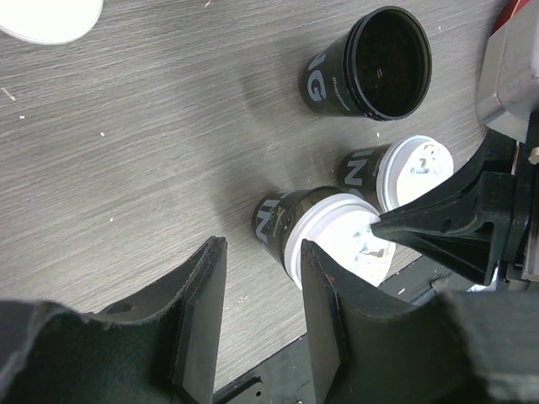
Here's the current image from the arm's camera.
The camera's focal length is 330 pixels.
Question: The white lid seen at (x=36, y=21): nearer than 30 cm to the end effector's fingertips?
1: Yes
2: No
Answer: 1

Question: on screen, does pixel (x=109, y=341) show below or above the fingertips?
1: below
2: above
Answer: 1

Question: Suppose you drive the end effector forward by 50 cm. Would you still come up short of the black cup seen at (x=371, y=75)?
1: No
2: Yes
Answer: 1

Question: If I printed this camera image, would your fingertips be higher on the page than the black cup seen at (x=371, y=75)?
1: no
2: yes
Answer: 1

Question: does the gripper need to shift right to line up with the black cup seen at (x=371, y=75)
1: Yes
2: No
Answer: 1

